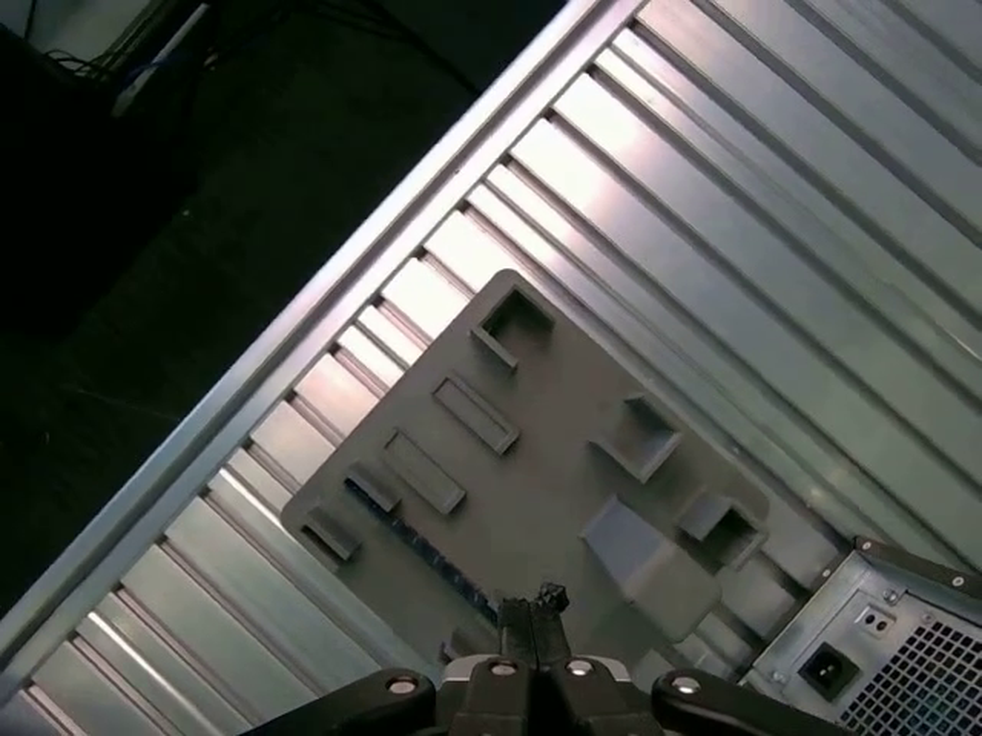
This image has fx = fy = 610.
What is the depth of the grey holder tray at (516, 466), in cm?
35.9
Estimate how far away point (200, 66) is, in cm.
107.7
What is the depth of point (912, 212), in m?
0.367
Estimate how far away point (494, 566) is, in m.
0.359
